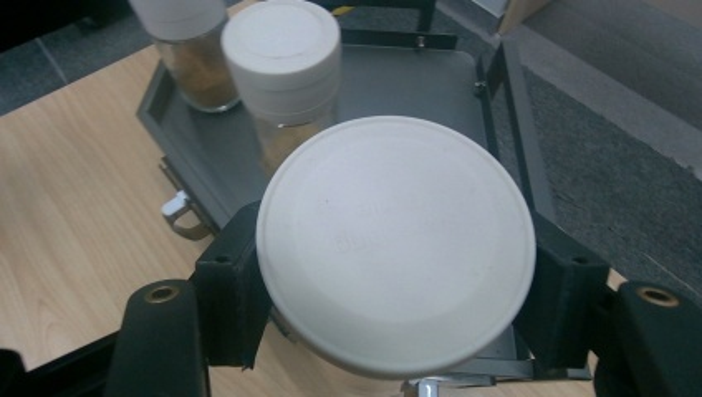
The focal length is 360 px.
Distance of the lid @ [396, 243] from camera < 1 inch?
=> No.
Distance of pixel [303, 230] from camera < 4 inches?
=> Yes.
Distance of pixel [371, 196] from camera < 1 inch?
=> No.
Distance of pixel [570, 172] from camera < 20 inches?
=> No.
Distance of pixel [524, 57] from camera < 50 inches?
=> No.
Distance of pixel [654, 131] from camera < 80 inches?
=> Yes.
